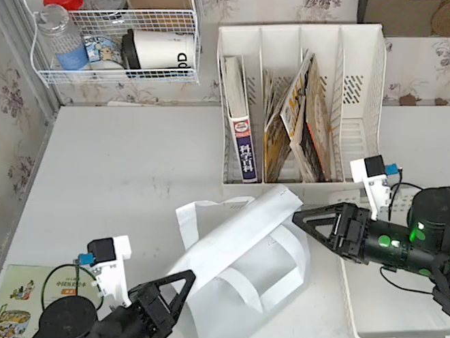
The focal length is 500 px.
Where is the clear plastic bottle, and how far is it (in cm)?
(62, 43), 92.9 cm
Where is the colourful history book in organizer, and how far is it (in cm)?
(316, 146), 96.3 cm
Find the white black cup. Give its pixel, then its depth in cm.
(143, 50), 95.1 cm
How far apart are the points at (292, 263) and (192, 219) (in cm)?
17.7
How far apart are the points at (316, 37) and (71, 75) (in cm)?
48.9
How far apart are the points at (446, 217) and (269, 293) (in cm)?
28.9
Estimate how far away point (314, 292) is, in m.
0.925
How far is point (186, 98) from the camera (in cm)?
125.0
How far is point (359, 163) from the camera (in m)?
0.696
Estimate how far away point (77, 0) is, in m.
0.941
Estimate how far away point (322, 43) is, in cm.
101.9
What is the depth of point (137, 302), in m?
0.604
